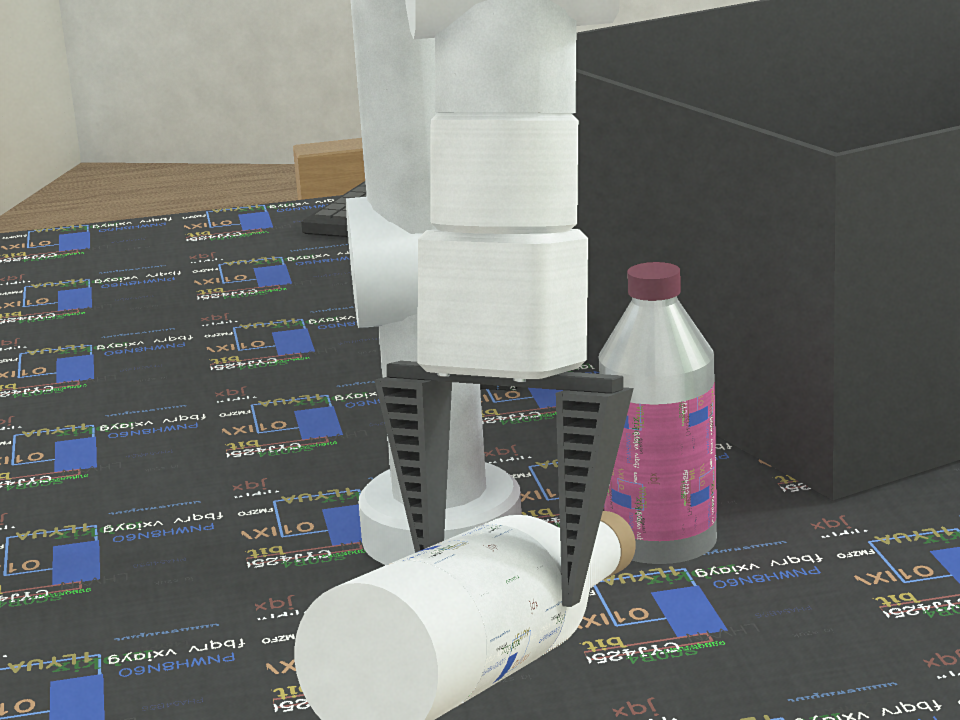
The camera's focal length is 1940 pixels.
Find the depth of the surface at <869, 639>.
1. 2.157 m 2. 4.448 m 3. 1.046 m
3. 1.046 m
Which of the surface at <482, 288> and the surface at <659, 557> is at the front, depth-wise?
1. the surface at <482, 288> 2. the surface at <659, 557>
1. the surface at <482, 288>
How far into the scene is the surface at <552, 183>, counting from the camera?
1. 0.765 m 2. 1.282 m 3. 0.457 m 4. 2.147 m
1. 0.765 m
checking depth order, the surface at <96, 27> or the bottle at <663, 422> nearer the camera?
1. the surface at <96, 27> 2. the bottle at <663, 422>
2. the bottle at <663, 422>
